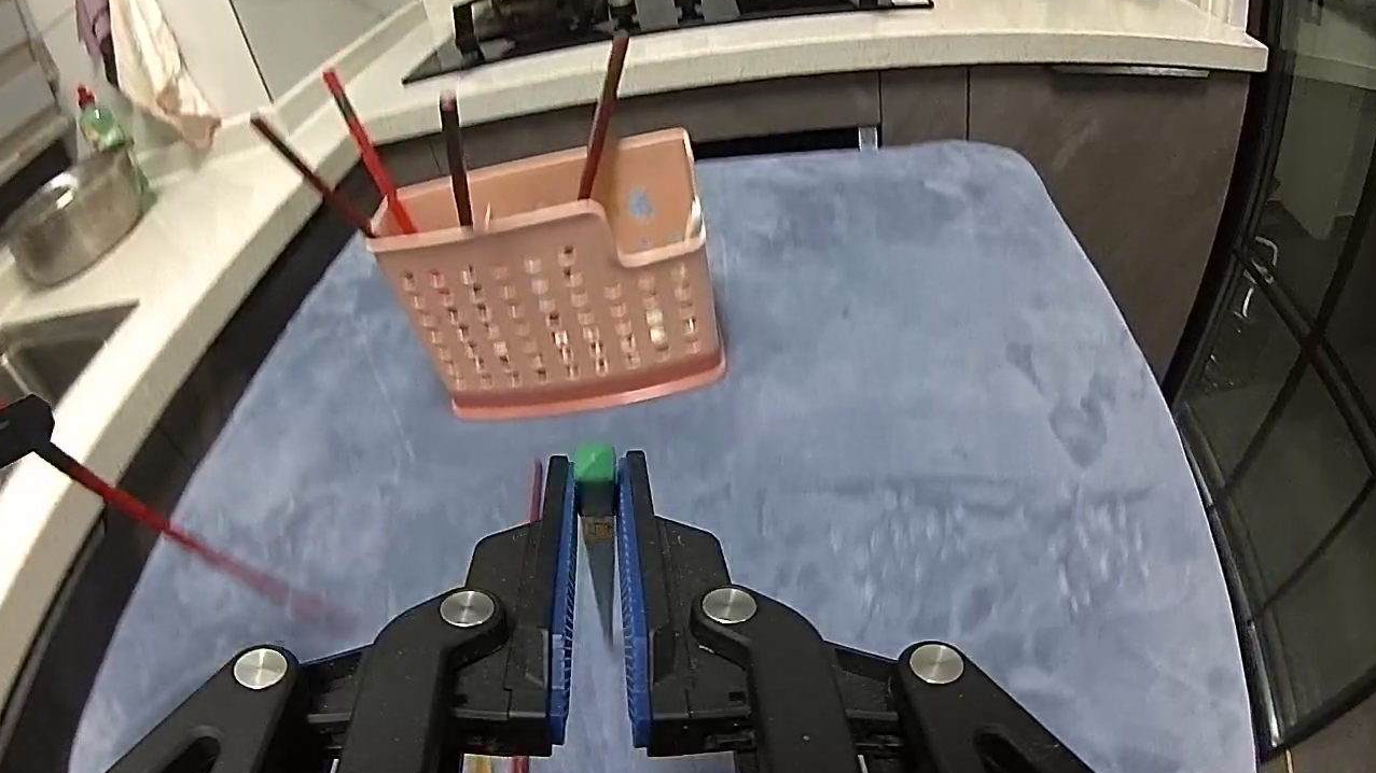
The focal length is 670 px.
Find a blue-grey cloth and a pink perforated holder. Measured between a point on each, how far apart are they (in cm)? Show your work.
Blue-grey cloth: at (932, 443), depth ≈ 34.2 cm
Pink perforated holder: at (555, 306), depth ≈ 37.9 cm
Difference in the image plane ≈ 22.8 cm
Depth difference = 37.9 - 34.2 = 3.7 cm
Total distance = √(difference in the image plane² + depth difference²) = √(22.8² + 3.7²) = 23.1 cm
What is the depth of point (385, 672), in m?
0.065
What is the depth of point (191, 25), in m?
0.782
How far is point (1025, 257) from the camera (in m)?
0.433
